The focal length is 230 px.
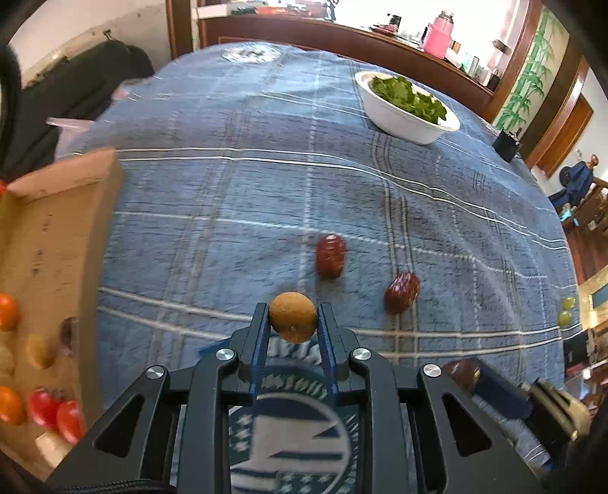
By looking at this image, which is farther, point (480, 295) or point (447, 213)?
point (447, 213)

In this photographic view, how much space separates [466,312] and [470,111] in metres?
0.557

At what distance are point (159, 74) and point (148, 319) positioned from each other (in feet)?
1.500

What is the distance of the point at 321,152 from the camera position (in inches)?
8.44

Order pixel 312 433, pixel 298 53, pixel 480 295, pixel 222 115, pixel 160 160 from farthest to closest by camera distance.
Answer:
pixel 298 53
pixel 222 115
pixel 160 160
pixel 480 295
pixel 312 433

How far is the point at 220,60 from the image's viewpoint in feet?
1.116

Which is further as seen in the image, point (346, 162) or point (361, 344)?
point (346, 162)

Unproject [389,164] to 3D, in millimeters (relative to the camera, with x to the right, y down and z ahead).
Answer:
(104, -90, 224)

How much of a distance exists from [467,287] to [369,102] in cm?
23.1

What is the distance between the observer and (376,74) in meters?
0.252

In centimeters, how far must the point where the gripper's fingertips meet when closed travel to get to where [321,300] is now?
2.5

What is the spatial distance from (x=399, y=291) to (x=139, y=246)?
7.42 inches

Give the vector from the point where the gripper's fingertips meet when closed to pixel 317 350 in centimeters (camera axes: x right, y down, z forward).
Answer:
(1.5, 2.6, 0.0)

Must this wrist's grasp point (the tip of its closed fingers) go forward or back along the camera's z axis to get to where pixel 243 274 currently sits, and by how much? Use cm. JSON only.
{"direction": "forward", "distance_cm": 2.0}

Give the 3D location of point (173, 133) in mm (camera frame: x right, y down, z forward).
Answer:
(-130, -126, 209)

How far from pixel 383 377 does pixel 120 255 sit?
0.186m

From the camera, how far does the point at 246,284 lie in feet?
0.483

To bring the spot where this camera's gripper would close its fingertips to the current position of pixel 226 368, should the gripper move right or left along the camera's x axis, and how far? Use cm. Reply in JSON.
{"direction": "left", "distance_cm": 2.3}

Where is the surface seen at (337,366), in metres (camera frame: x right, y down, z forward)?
(0.015, 0.040, 0.072)

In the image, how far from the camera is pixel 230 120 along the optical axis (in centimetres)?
21.8

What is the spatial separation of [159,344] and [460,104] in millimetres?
701

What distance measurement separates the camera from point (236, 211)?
174 mm

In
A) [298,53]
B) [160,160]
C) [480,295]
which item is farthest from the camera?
[298,53]

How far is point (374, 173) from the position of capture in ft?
0.682

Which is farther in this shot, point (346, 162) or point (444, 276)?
point (346, 162)

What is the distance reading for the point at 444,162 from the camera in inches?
8.95

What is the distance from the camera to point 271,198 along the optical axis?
184 mm
